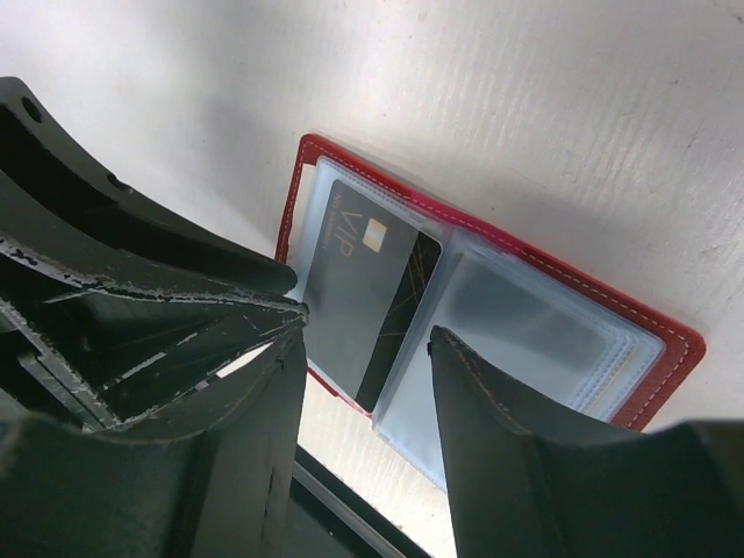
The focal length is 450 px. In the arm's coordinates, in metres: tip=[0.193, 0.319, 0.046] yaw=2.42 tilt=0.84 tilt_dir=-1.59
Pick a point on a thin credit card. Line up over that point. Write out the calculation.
Thin credit card: at (373, 264)
Spot straight below the gripper: (418, 312)
Error right in the image ≈ -0.021 m
Error up in the image ≈ 0.016 m
Image right, in the arm's axes = (cos(yaw), sin(yaw)) = (cos(2.42), sin(2.42)) = (-0.751, 0.661)
Image up, in the arm's axes = (-sin(yaw), cos(yaw)) = (-0.661, -0.751)
Move = error right × image right + error up × image up = -0.021 × (-0.751, 0.661) + 0.016 × (-0.661, -0.751) = (0.005, -0.026) m
Goal = tip + move = (0.193, 0.319) + (0.005, -0.026) = (0.198, 0.293) m
Distance to move = √(0.005² + (-0.026)²) = 0.026 m
Lined up to begin with (within 0.02 m)? 0.026 ≥ 0.02, so no
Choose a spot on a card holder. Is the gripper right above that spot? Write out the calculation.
Card holder: at (577, 340)
Spot straight below the gripper: (418, 312)
Error right in the image ≈ 0.056 m
Error up in the image ≈ 0.001 m
Image right, in the arm's axes = (cos(yaw), sin(yaw)) = (cos(2.42), sin(2.42)) = (-0.751, 0.661)
Image up, in the arm's axes = (-sin(yaw), cos(yaw)) = (-0.661, -0.751)
Move = error right × image right + error up × image up = 0.056 × (-0.751, 0.661) + 0.001 × (-0.661, -0.751) = (-0.043, 0.036) m
Goal = tip + move = (0.193, 0.319) + (-0.043, 0.036) = (0.150, 0.355) m
Distance to move = √((-0.043)² + 0.036²) = 0.056 m
Lined up (within 0.02 m)? 0.056 ≥ 0.02, so no
